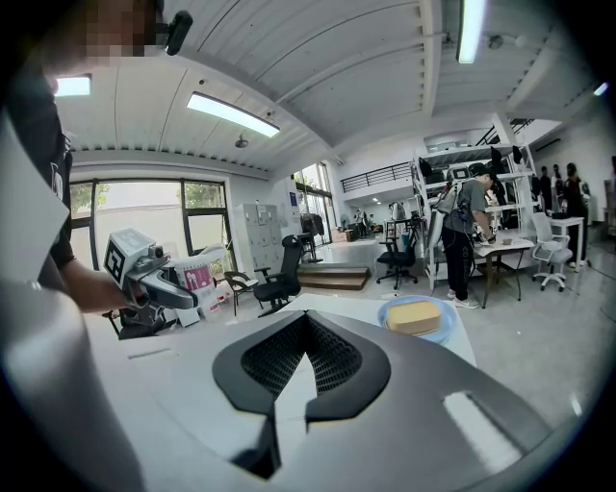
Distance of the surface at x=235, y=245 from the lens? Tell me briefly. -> Close to 3.02 metres.
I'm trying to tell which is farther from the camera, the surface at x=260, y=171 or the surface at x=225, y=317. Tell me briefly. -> The surface at x=260, y=171, by depth.
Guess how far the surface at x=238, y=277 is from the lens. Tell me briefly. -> Maybe 2.38 metres.
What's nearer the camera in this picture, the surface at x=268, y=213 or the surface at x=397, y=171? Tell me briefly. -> The surface at x=268, y=213 is nearer the lens.
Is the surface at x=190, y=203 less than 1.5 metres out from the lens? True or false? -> false
